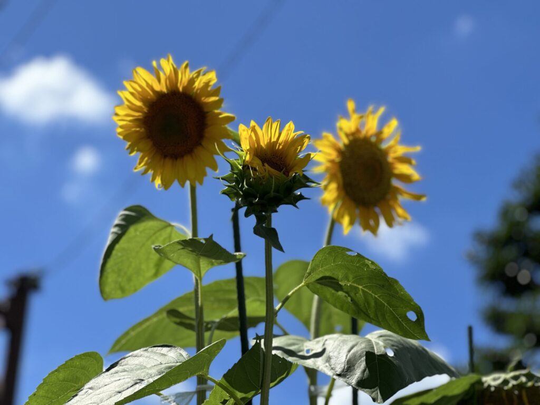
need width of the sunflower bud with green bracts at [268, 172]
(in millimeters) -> About 140 mm.
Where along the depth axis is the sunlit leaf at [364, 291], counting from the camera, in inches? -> About 54.4 in.
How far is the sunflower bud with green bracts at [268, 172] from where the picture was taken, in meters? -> About 1.287 m.
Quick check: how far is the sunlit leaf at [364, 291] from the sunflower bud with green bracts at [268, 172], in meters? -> About 0.217 m.
